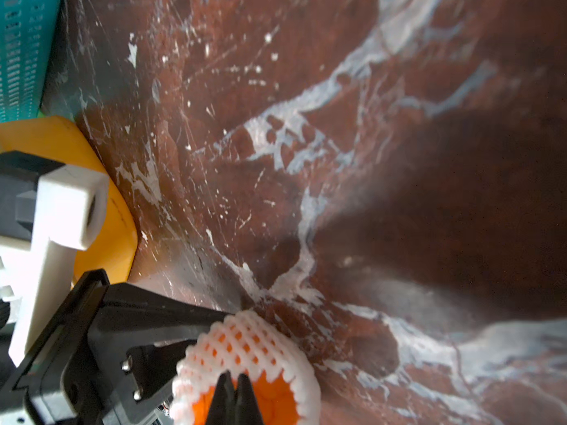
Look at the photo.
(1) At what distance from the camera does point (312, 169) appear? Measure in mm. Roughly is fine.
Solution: 99 mm
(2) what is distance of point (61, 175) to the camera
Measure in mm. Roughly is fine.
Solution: 104 mm
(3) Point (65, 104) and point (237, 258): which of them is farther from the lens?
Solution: point (65, 104)
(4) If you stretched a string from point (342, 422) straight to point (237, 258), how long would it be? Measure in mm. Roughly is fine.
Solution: 96 mm
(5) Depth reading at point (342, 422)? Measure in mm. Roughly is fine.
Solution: 146 mm
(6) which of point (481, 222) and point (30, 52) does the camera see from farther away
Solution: point (30, 52)
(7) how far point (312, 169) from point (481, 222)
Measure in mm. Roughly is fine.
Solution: 46 mm
